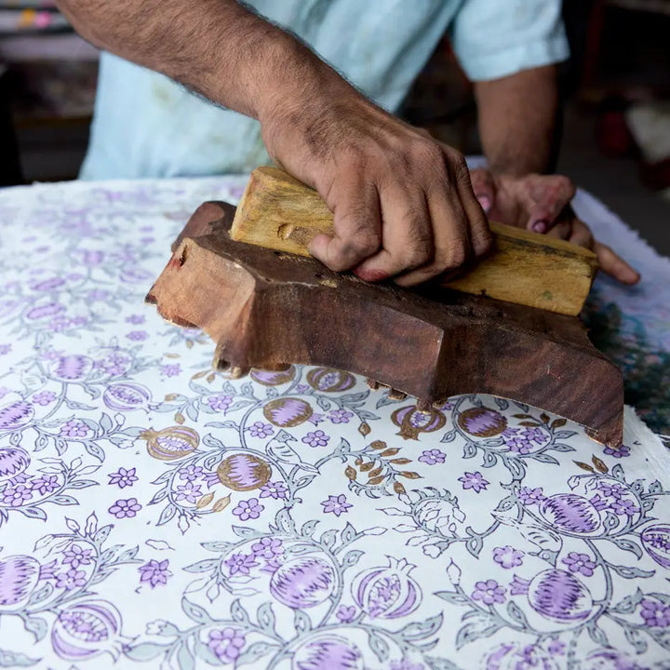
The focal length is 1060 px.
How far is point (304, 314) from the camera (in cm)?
49.4
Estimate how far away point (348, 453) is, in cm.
53.2
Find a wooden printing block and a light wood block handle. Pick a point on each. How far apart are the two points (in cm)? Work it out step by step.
Wooden printing block: pixel (381, 328), depth ≈ 50.5 cm
Light wood block handle: pixel (493, 275), depth ≈ 57.3 cm
Gap in the image plane ≈ 7.0 cm
Depth gap = 57.3 − 50.5 = 6.8 cm
Distance = √(gap in the image plane² + depth gap²) = √(7.0² + 6.8²) = 9.8 cm
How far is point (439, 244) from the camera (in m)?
0.524
